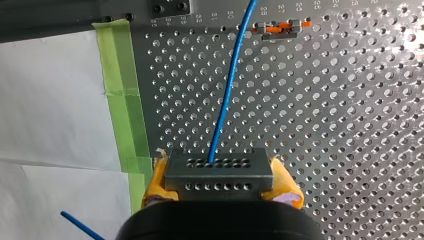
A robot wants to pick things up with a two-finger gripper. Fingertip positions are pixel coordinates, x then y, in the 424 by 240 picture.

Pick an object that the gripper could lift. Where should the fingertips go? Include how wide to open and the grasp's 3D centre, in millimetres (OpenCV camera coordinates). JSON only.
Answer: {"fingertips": [[281, 48], [283, 6]], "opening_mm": 31, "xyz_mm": [54, -79, 237]}

